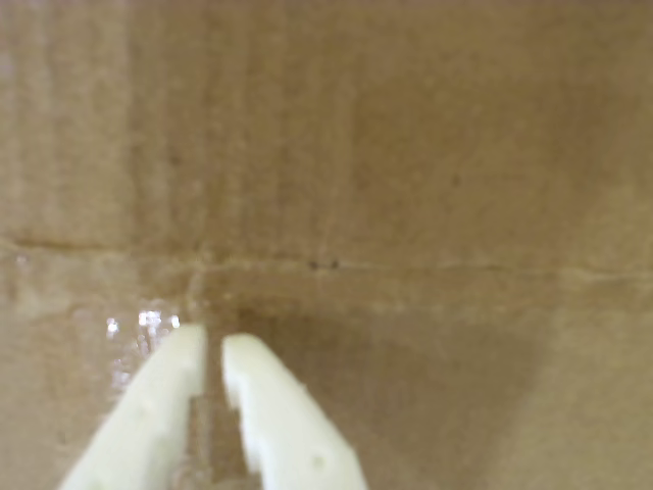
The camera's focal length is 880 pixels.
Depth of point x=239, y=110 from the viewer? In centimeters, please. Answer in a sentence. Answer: The camera is 8.3 cm from point x=239, y=110.
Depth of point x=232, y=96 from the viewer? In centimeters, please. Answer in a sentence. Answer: The camera is 8.2 cm from point x=232, y=96.
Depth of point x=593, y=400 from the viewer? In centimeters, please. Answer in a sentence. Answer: The camera is 9.9 cm from point x=593, y=400.
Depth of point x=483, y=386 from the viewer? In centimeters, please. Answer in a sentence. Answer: The camera is 9.8 cm from point x=483, y=386.
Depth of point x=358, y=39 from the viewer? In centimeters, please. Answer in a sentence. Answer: The camera is 8.0 cm from point x=358, y=39.
